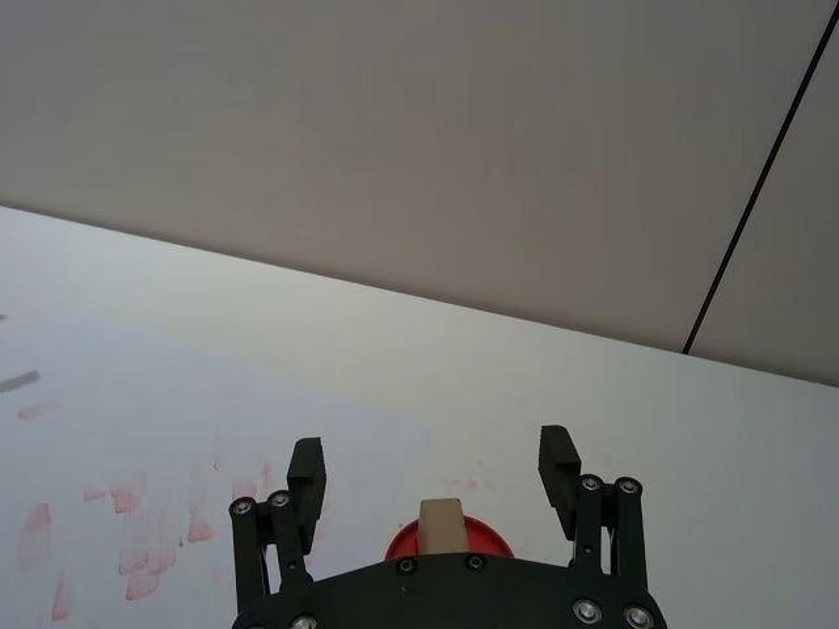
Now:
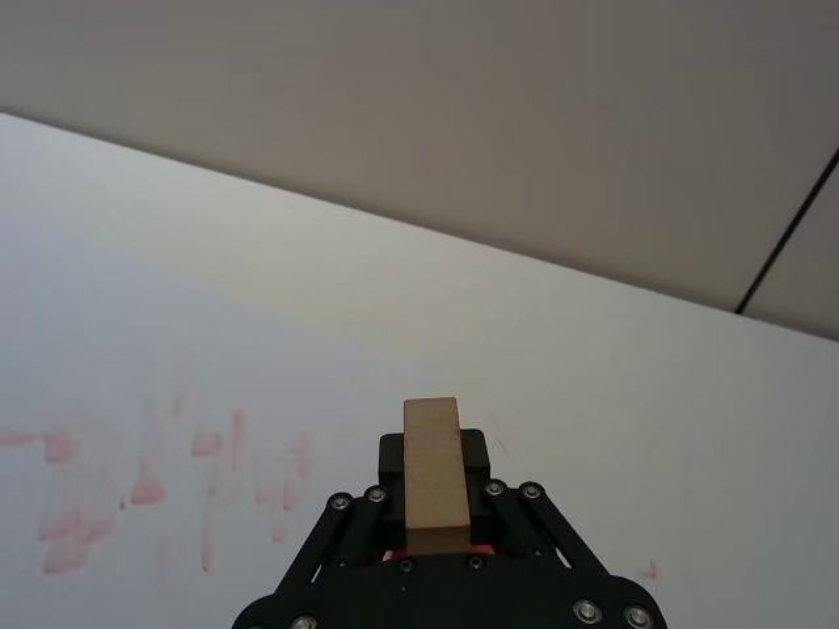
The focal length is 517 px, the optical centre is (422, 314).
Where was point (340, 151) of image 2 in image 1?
[335, 233]
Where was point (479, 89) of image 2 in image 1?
[450, 181]
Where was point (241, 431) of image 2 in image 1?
[271, 478]
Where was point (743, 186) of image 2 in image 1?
[674, 248]
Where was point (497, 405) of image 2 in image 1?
[479, 445]
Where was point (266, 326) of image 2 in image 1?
[284, 390]
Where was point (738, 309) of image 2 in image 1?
[685, 350]
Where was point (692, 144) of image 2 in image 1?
[628, 217]
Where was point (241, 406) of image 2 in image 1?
[270, 458]
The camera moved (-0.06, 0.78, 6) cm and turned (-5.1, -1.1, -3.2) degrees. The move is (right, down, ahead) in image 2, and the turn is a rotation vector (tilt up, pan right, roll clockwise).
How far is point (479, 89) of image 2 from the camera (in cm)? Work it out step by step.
Match in image 1: (450, 181)
Lens distortion: small
Corrected for the turn = (450, 181) rotated by (5.1, 1.1, 3.2) degrees = (470, 133)
Shift in y = 133 − 89 = 44 px
Pixels from centre = 133 − 314 = -181 px
Depth = (focal length × move down − pixels from centre × move ahead) ÷ shift = (517 × 0.78 − (-181) × 6) ÷ 44 = (403.26 − (-1086)) ÷ 44 = 1489.26 ÷ 44 = 33.8 cm
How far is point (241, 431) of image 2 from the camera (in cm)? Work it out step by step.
Match in image 1: (271, 478)
Lens distortion: small
Corrected for the turn = (271, 478) rotated by (5.1, 1.1, 3.2) degrees = (278, 420)
Shift in x = 278 − 241 = 37 px
Pixels from centre = 278 − 422 = -144 px
Depth = (focal length × move right − pixels from centre × move ahead) ÷ shift = (517 × (-0.06) − (-144) × 6) ÷ 37 = (-31.02 − (-864)) ÷ 37 = 832.98 ÷ 37 = 22.5 cm
